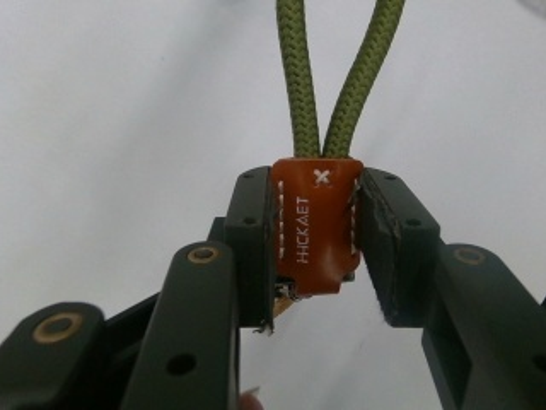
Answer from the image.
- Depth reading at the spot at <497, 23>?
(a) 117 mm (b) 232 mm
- b
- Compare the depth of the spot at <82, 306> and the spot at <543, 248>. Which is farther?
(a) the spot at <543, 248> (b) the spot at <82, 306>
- a
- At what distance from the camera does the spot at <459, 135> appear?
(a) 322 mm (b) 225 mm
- b
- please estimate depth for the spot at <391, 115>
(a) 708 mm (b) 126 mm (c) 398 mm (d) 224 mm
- d
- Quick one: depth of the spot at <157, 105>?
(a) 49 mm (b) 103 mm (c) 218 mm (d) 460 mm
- c
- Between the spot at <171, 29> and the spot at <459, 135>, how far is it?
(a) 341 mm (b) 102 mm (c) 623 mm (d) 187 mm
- d
